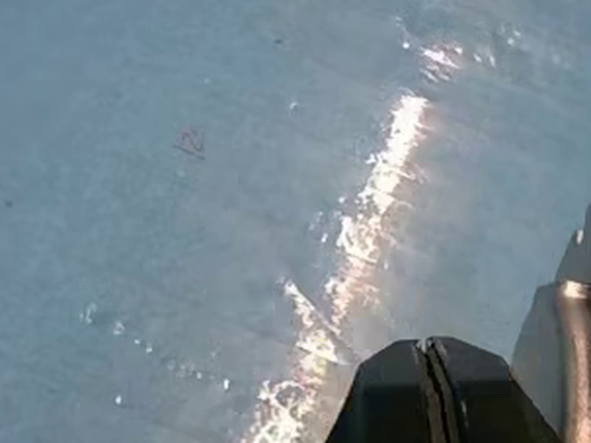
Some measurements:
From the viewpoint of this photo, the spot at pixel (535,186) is 26.0 cm away.
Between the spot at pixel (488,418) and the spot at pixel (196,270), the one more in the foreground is the spot at pixel (488,418).
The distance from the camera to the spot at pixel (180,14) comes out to 26.7 cm.
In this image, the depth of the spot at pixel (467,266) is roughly 23.6 cm.
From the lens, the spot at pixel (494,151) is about 26.5 cm away.
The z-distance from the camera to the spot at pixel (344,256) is 22.9 cm.
